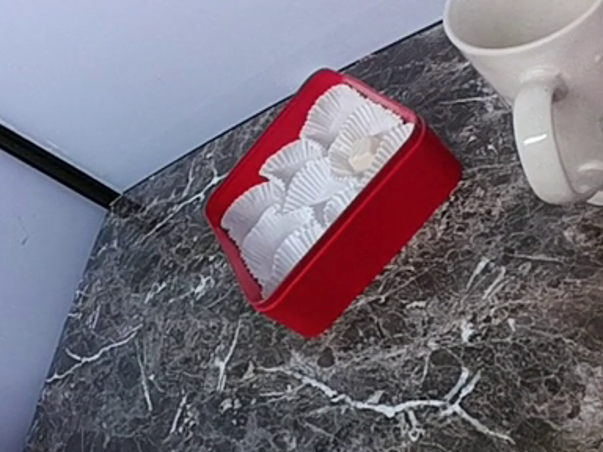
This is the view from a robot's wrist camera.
<question>If the image is split into two equal columns numbered 0 and 1 from the left, which holds the cream mug, column 0 or column 1?</question>
<answer>column 1</answer>
<question>Suppose another picture is butted against this photo's left edge. Is the red box located at [420, 176] nearer that shared border than the opposite edge?</question>
<answer>no</answer>
